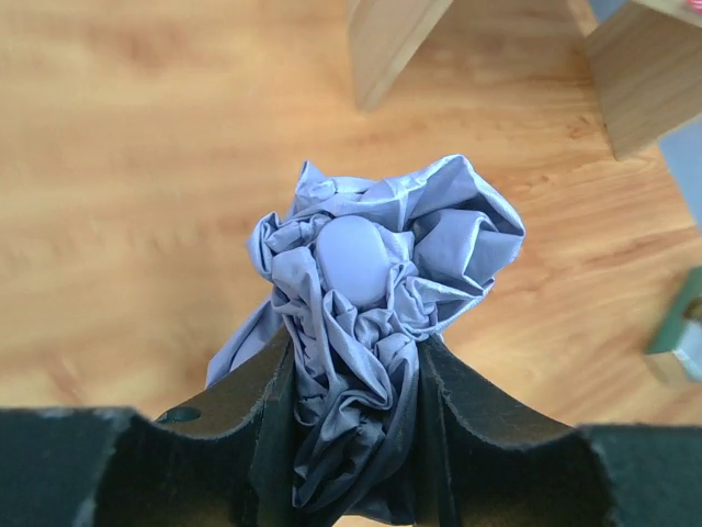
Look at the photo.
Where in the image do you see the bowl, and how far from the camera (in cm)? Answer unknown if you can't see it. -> unknown
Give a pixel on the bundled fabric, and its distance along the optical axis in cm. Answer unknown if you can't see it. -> <372, 264>, 10.4 cm
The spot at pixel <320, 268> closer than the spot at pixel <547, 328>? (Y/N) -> Y
